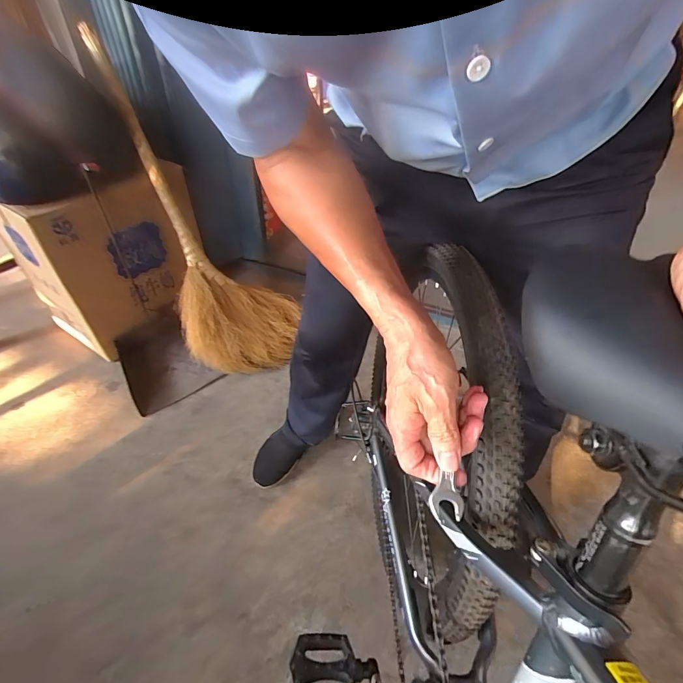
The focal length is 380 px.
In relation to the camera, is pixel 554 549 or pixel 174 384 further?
pixel 174 384

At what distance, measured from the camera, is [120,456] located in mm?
892

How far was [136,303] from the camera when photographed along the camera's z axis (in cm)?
112.0

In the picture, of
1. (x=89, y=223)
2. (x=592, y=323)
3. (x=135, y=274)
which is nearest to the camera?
(x=592, y=323)

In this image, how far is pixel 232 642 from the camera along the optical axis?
0.65 m

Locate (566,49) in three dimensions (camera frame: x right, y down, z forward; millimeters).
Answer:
(113, -147, 190)

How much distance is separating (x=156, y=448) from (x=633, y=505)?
3.113 ft

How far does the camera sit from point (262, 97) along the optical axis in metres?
0.27

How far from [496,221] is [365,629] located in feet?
2.25

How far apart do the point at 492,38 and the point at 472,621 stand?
490 mm

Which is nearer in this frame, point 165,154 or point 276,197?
point 276,197

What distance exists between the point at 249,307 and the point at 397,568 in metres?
0.81

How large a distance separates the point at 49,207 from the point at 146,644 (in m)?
0.90

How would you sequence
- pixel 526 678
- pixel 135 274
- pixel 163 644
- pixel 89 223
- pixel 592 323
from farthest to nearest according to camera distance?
pixel 135 274, pixel 89 223, pixel 163 644, pixel 526 678, pixel 592 323

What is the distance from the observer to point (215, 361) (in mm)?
1075

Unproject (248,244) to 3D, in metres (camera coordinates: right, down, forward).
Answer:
(-0.356, -0.371, 1.448)

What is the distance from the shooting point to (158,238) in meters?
1.13

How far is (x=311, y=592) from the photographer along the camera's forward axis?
70.9 cm

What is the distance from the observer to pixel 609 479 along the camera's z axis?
805 mm

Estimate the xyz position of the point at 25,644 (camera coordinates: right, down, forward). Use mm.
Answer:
(-548, 527, 656)

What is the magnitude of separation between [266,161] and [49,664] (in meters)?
0.91

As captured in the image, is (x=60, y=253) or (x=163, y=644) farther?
(x=60, y=253)

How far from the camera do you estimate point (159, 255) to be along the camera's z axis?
1.14 meters
